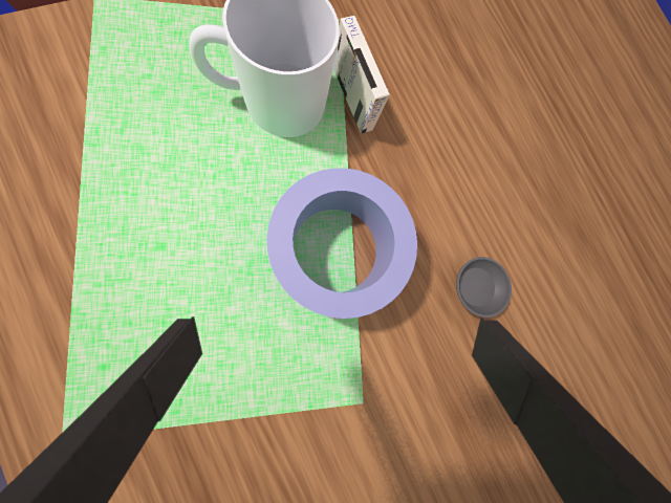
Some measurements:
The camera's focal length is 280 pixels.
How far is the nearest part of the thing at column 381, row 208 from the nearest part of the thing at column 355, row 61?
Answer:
62 mm.
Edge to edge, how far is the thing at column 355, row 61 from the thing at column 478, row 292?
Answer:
155 mm.
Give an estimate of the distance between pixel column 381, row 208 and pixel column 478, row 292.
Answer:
136 mm.
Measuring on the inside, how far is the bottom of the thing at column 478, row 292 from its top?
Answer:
10 mm.
